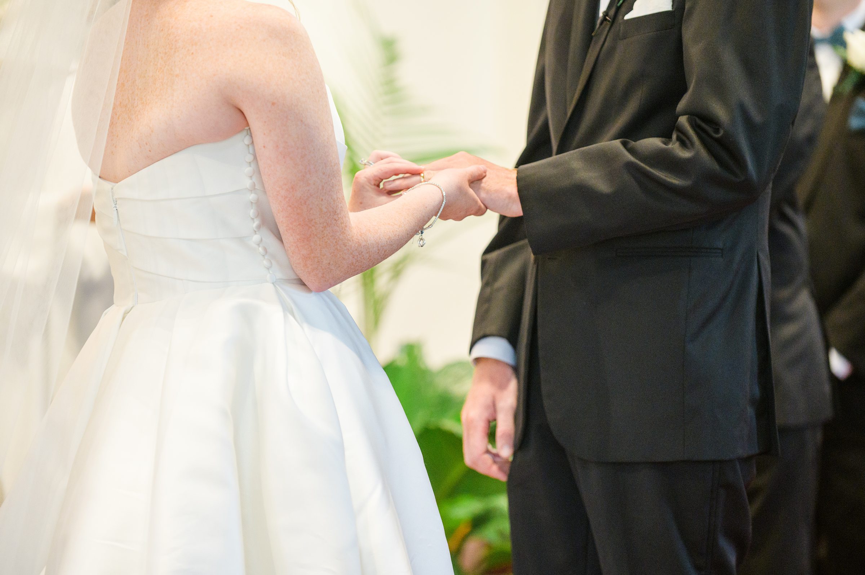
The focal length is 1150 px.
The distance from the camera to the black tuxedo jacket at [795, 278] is 165 centimetres.
